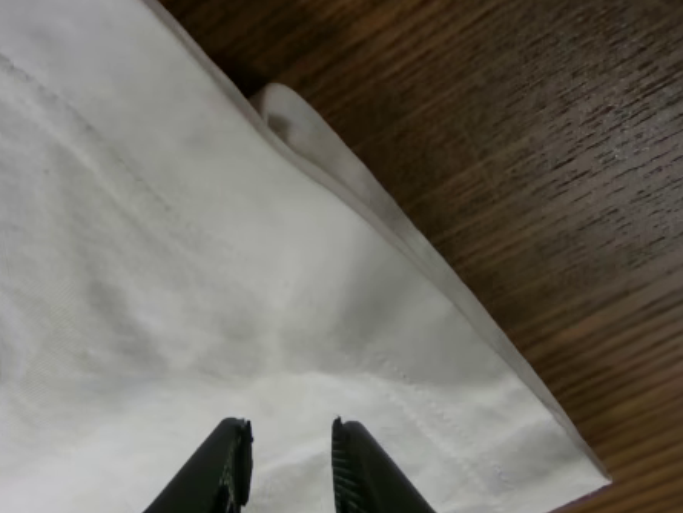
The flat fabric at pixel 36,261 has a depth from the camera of 10cm.
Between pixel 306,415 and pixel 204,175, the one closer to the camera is pixel 204,175.
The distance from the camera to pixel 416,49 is 9cm.
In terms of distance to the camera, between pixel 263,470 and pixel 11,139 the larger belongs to pixel 263,470.
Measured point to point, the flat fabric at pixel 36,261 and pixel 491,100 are 10cm apart.
